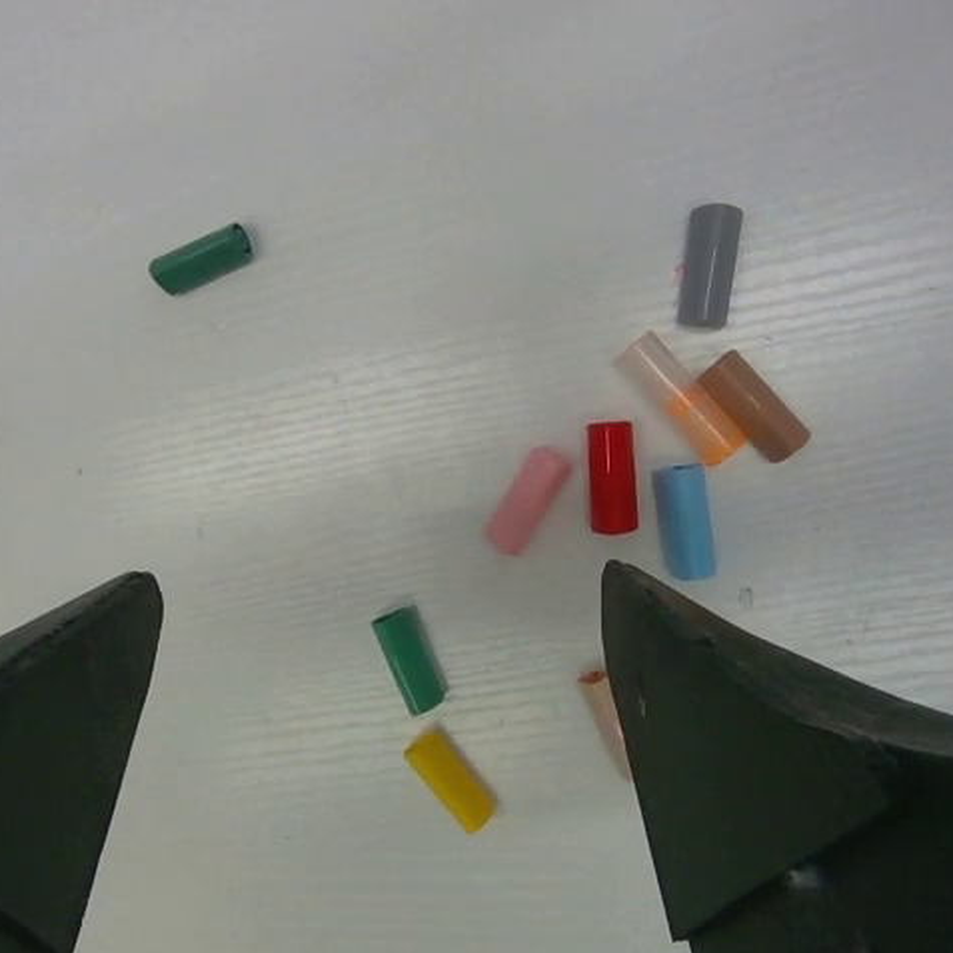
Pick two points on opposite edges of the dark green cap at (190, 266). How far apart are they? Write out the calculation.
Real size ~ 3.2 cm
Opposite edges: (156, 282), (249, 240)
Apparent size = sqrt((249 - 156)**2 + (282 - 240)**2) = 102 px
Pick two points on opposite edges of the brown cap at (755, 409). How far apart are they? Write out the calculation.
Real size ~ 3.0 cm
Opposite edges: (715, 364), (794, 452)
Apparent size = sqrt((794 - 715)**2 + (452 - 364)**2) = 118 px
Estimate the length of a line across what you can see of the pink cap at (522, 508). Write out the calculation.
Real size ~ 3.3 cm
Opposite edges: (498, 550), (556, 452)
Apparent size = sqrt((556 - 498)**2 + (550 - 452)**2) = 114 px
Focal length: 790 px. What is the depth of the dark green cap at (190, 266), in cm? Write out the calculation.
Depth = focal length * real size / apparent size = 790 * 3.2 / 102 = 24.8 cm
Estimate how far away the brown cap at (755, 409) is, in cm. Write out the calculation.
Depth = focal length * real size / apparent size = 790 * 3.0 / 118 = 20.1 cm
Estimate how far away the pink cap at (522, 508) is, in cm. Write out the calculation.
Depth = focal length * real size / apparent size = 790 * 3.3 / 114 = 22.9 cm
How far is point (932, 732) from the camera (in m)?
0.072
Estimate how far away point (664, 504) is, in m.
0.214
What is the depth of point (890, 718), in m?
0.077
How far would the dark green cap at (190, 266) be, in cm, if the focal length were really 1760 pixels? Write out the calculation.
Depth = focal length * real size / apparent size = 1760 * 3.2 / 102 = 55.2 cm
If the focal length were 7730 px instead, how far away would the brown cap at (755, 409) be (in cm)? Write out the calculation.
Depth = focal length * real size / apparent size = 7730 * 3.0 / 118 = 196.5 cm
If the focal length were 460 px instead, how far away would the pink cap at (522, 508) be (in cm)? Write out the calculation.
Depth = focal length * real size / apparent size = 460 * 3.3 / 114 = 13.3 cm
